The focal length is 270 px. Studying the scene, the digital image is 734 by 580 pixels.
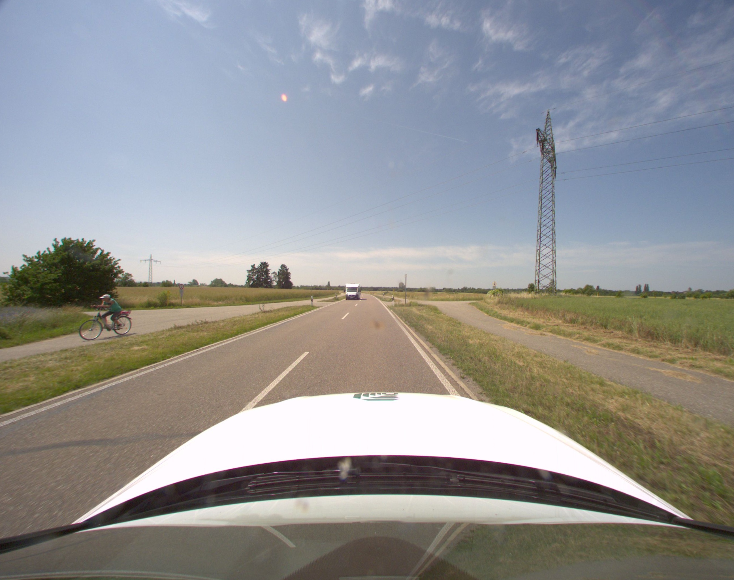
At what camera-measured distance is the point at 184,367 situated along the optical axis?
18.5 feet

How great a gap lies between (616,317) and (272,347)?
12762mm

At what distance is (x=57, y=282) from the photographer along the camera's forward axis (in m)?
24.5

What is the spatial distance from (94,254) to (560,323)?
1572 inches

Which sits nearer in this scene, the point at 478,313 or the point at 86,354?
the point at 86,354

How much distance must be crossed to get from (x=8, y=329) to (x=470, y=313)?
72.0 ft

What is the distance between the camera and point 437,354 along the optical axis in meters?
6.57

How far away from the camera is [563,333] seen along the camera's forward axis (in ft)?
33.2

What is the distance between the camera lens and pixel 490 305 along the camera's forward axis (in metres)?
26.0

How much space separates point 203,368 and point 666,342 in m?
12.5

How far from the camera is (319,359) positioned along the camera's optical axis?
607 centimetres

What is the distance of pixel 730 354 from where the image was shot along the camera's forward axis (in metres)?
6.77

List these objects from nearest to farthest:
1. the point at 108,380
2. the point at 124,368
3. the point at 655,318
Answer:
1. the point at 108,380
2. the point at 124,368
3. the point at 655,318

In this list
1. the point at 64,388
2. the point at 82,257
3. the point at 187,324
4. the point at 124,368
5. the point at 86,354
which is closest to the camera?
the point at 64,388

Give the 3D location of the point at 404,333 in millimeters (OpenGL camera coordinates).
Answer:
(1125, -1536, -9500)

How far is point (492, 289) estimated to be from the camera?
119ft

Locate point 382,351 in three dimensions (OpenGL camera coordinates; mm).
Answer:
(264, -1550, -6877)

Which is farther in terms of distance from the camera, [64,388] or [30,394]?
[64,388]

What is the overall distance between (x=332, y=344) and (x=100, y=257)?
107 feet

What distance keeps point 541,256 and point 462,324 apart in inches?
1472

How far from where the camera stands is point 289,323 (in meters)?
12.8

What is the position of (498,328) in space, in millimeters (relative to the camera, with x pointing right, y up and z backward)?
(5420, -1683, -11774)

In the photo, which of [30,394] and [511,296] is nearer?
[30,394]
